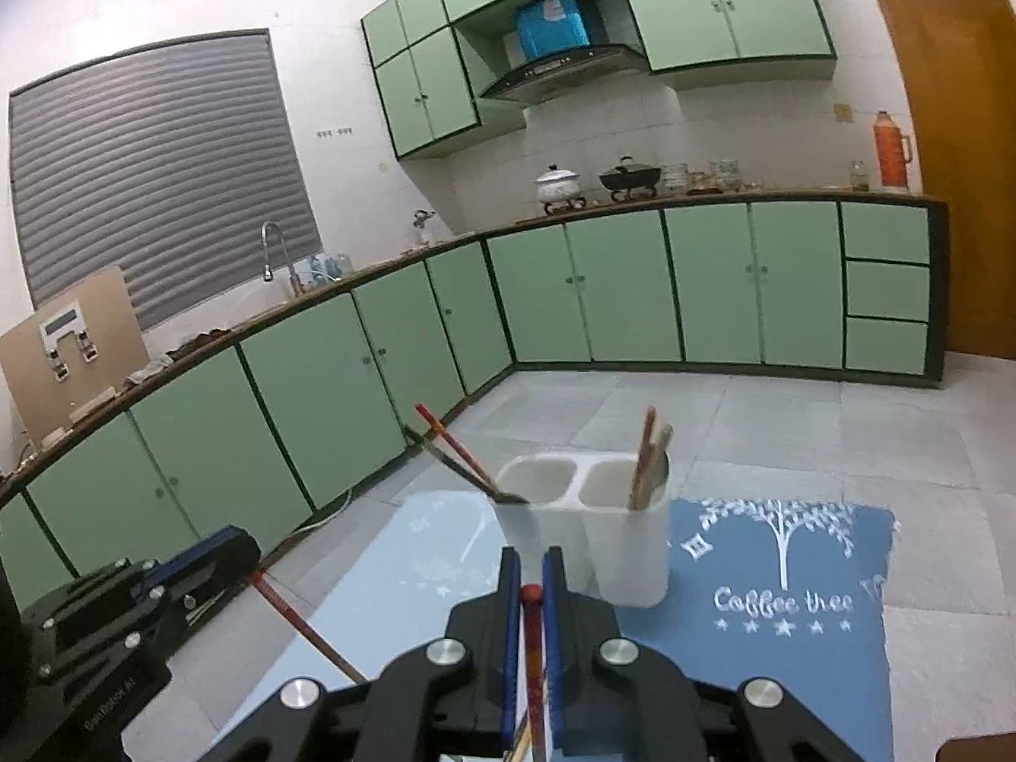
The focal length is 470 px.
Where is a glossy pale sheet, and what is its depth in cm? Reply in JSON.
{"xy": [377, 636], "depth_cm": 43.5}
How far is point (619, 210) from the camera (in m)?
1.758
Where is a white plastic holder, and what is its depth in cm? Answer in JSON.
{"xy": [590, 529], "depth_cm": 36.4}
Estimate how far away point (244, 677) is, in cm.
103.7
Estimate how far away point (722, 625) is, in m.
0.356
